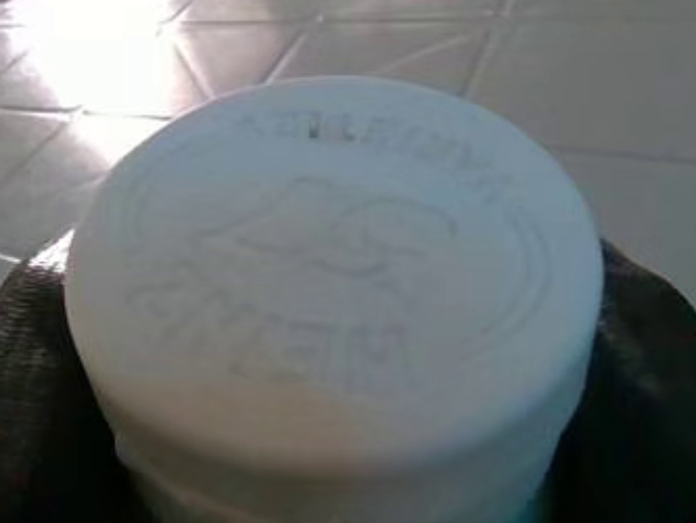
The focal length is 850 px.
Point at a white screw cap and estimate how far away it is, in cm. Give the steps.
Position in the image: (331, 312)
Edge pixels: (111, 424), (597, 232)
Size in the image = sqrt((597 - 111)^2 + (424 - 232)^2) = 523 px
True size ≈ 3.9 cm
Depth = focal length * true size / size in the image = 850 * 3.9 / 523 = 6.3 cm
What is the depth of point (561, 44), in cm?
38.5
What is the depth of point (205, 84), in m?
0.456
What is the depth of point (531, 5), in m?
0.427
